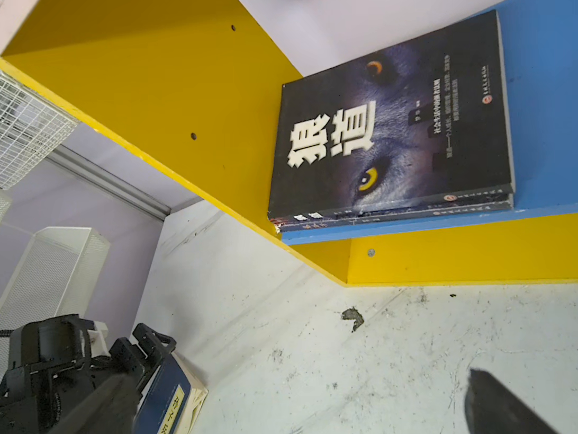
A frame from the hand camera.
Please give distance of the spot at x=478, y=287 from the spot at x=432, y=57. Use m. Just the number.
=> 0.219
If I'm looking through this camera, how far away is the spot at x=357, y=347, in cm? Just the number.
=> 42.6
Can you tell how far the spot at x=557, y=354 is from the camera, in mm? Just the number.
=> 307
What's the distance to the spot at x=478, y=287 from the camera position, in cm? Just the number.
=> 36.6
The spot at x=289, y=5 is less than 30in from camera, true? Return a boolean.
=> true
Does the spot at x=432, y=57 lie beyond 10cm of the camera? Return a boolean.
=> true
